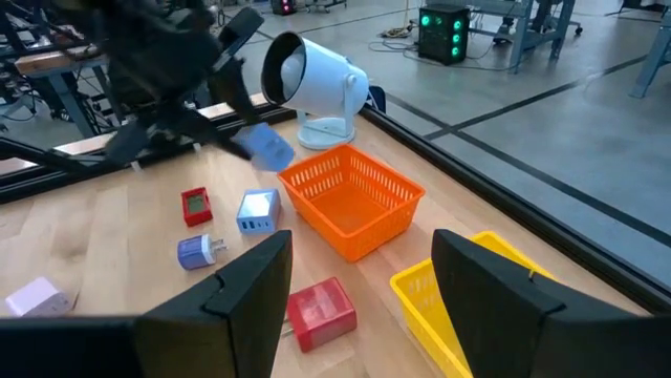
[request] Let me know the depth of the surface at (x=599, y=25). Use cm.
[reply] 384.4
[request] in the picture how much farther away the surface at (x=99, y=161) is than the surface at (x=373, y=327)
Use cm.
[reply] 26.6
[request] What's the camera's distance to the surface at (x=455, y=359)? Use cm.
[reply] 22.6
